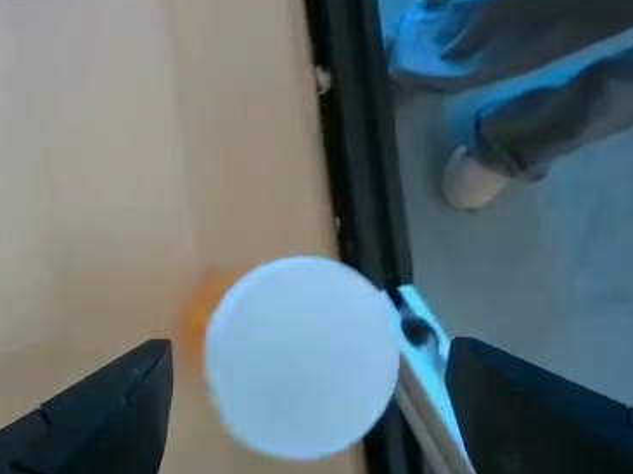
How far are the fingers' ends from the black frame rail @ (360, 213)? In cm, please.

10.0 centimeters

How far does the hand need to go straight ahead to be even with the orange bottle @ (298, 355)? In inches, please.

0.4 inches

